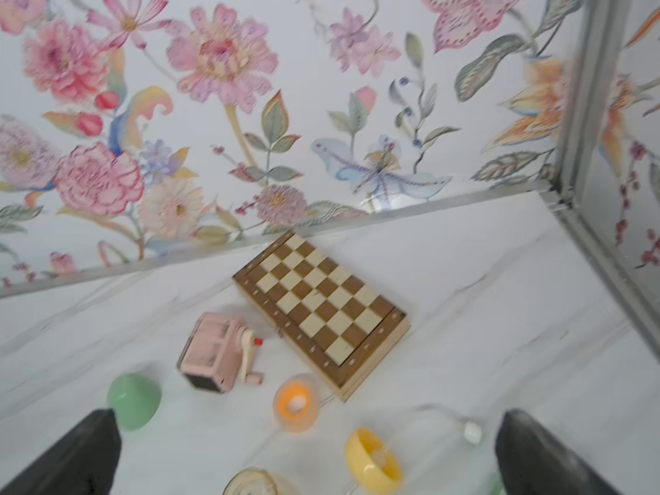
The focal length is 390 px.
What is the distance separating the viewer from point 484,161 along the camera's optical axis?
2.158 feet

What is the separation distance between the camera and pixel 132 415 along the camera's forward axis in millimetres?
489

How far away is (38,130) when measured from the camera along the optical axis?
551 mm

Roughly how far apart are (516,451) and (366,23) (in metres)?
0.513

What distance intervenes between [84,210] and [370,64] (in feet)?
1.728

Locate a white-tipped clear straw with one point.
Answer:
[471, 430]

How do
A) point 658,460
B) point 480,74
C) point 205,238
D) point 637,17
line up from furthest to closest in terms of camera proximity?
point 205,238 → point 480,74 → point 637,17 → point 658,460

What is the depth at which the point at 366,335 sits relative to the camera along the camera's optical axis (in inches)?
19.22

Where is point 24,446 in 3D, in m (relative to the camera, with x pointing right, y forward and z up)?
(-0.398, 0.509, -0.240)

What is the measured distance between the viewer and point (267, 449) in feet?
1.495

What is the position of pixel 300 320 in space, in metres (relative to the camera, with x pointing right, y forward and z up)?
(-0.042, 0.521, -0.086)

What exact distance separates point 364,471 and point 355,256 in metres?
0.289

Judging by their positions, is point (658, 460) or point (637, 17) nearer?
point (658, 460)

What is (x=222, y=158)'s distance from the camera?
0.614m

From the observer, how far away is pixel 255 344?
21.02 inches

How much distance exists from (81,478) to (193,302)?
558 mm

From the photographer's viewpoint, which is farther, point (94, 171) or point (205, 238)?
point (205, 238)

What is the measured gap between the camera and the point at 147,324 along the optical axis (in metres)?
0.603
